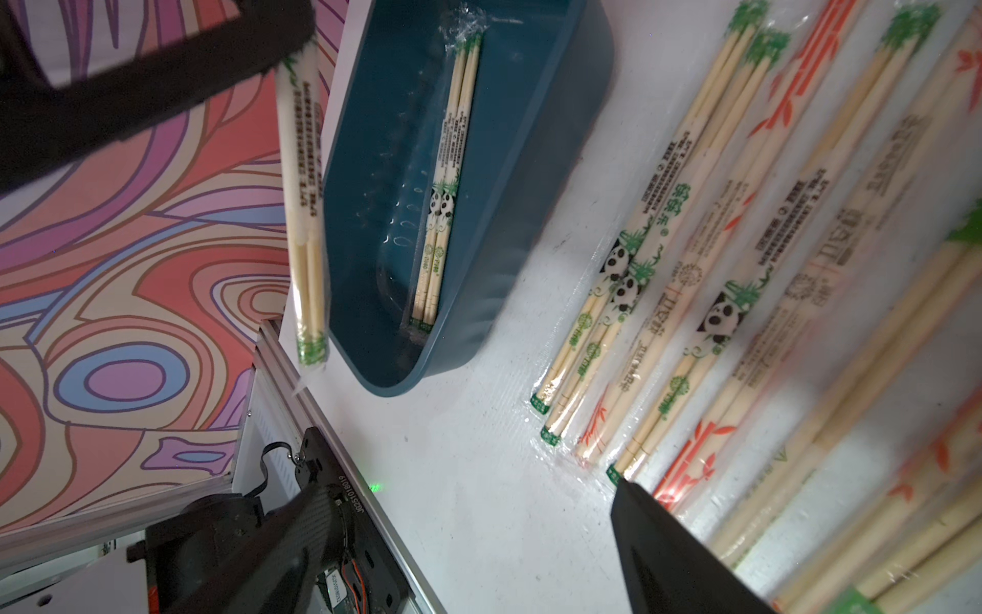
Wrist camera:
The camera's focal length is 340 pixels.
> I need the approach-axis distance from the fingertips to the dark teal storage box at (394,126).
The dark teal storage box at (394,126) is 9.7 inches ahead.
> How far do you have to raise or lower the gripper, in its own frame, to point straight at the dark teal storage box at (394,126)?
For the arm to point straight at the dark teal storage box at (394,126), its up/down shift in the tool frame is 3.4 inches up.
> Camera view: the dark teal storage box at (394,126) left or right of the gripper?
Easy: left.
